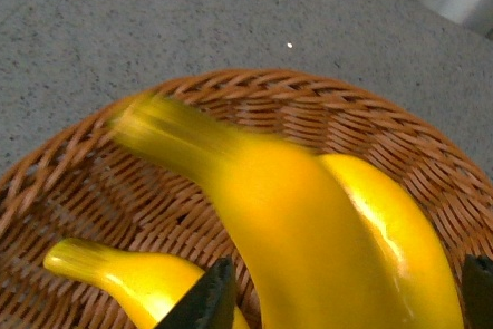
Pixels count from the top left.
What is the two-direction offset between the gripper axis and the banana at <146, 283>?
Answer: 7.3 centimetres to the left, 6.8 centimetres down
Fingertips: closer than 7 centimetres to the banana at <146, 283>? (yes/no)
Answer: no
